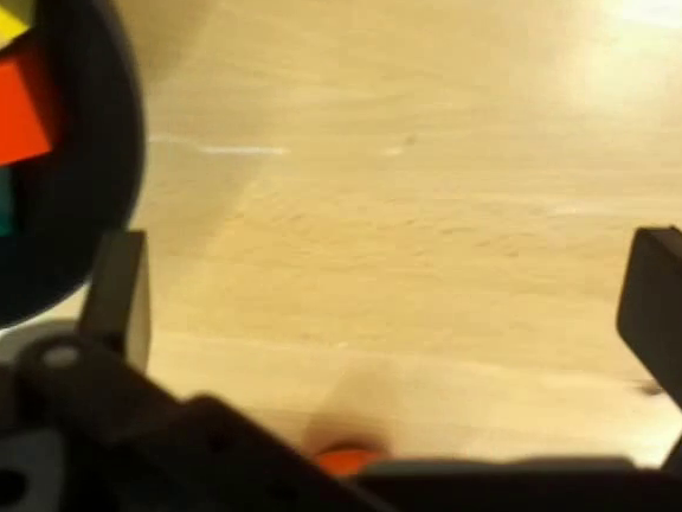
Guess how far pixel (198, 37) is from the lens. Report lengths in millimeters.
Roughly 306 mm from the viewpoint.
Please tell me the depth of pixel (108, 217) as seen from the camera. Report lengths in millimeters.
Its depth is about 282 mm.
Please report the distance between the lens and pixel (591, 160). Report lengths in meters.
That's 0.353 m.
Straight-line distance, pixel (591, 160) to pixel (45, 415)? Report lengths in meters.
That's roughly 0.288 m.
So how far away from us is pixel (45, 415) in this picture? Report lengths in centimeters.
Estimated at 10.4 cm.
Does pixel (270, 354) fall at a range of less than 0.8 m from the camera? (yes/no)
yes
